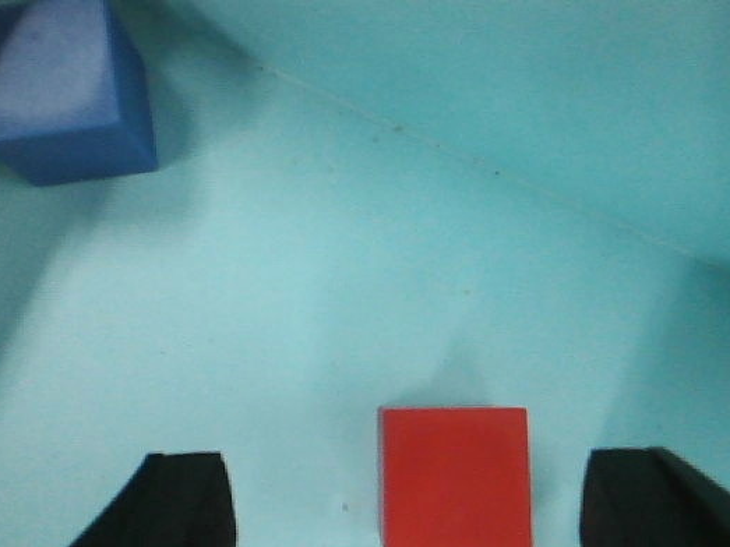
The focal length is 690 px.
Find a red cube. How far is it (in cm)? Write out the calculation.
Position in the image: (455, 487)
Opposite edges: (381, 485), (529, 482)
Apparent size = sqrt((529 - 381)^2 + (485 - 482)^2) = 148 px
Actual size ≈ 3.7 cm
Distance = focal length * actual size / apparent size = 690 * 3.7 / 148 = 17.2 cm
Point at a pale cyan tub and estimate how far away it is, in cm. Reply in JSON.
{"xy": [560, 210], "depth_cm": 22.0}
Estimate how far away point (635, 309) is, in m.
0.218
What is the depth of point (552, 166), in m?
0.201
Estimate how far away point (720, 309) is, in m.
0.220
